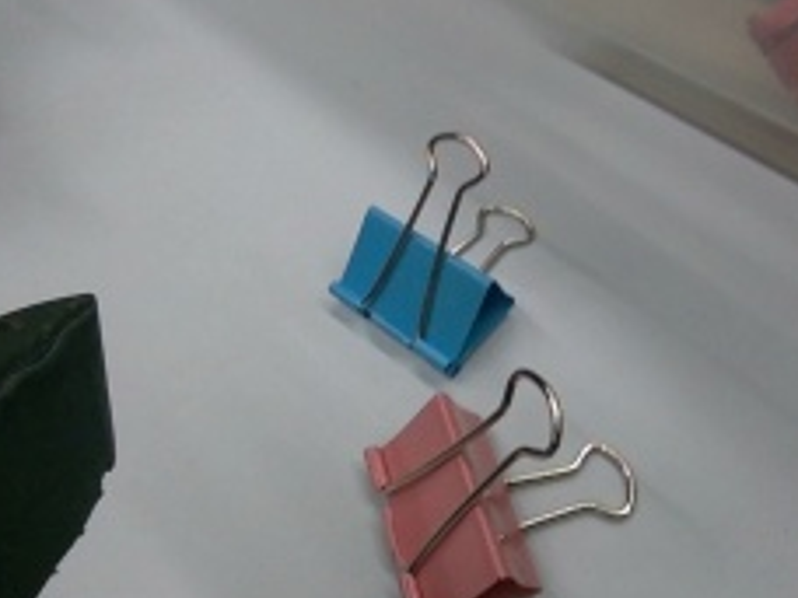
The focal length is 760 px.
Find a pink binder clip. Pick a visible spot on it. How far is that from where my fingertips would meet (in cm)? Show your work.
Where the fingertips would meet: at (471, 319), depth ≈ 11.2 cm
Pink binder clip: at (456, 533), depth ≈ 15.1 cm
Forward = object depth - fingertip depth = 15.1 - 11.2 = 3.9 cm
Right of the fingertips ≈ 0.0 cm
Down from the fingertips ≈ 4.5 cm
Distance = √(forward² + right² + down²) = √(3.9² + 0.0² + 4.5²) = 6.0 cm
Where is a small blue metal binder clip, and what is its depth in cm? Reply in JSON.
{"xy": [411, 285], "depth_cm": 19.2}
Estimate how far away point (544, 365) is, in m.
0.190
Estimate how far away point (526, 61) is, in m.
0.264
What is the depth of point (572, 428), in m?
0.179
